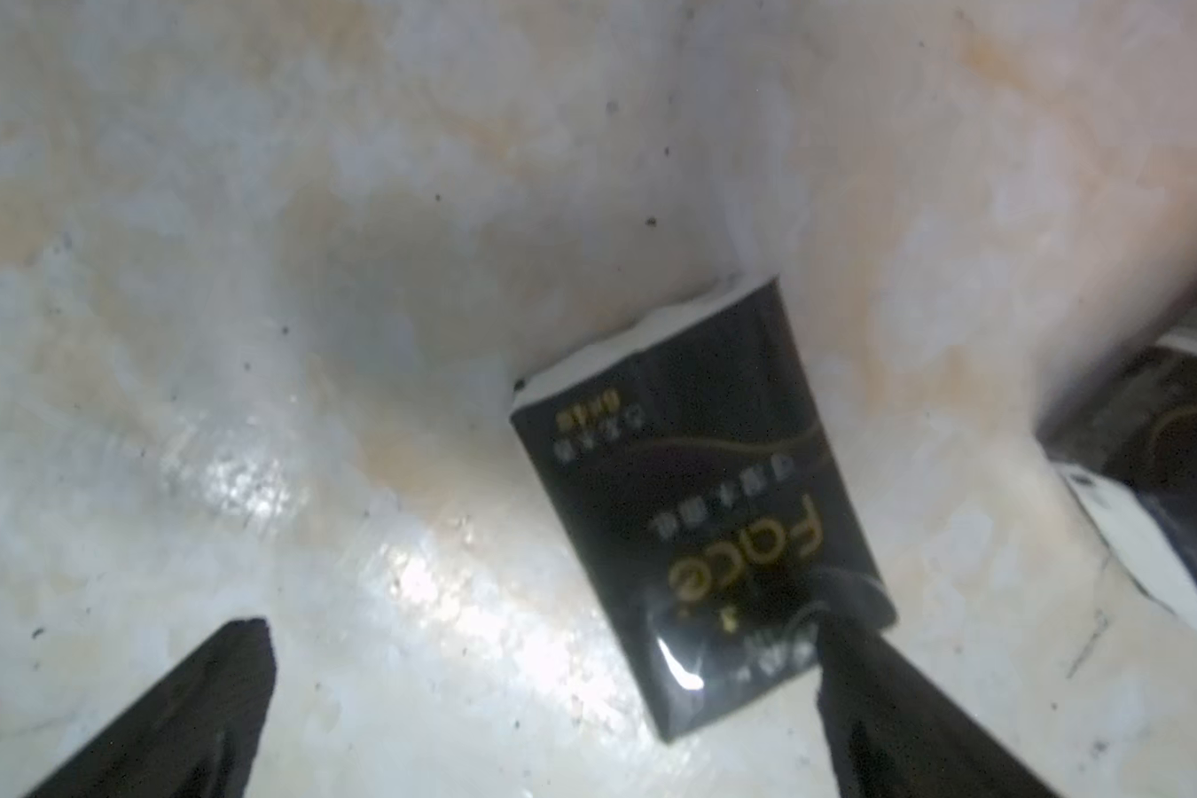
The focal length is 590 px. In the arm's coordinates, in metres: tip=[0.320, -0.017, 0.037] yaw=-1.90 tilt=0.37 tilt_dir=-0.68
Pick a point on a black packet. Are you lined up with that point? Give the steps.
Black packet: pixel (668, 429)
Spot straight below the gripper: (541, 564)
Gap right in the image ≈ 0.017 m
Gap up in the image ≈ 0.033 m
Image right, in the arm's axes = (cos(yaw), sin(yaw)) = (cos(-1.90), sin(-1.90)) = (-0.323, -0.946)
Image up, in the arm's axes = (-sin(yaw), cos(yaw)) = (0.946, -0.323)
Move = gap right × image right + gap up × image up = 0.017 × (-0.323, -0.946) + 0.033 × (0.946, -0.323) = (0.026, -0.027) m
New position = tip + move = (0.320, -0.017) + (0.026, -0.027) = (0.346, -0.044) m
Distance to move = √(0.026² + (-0.027)²) = 0.037 m
Lined up (within 0.02 m)? 0.037 ≥ 0.02, so no
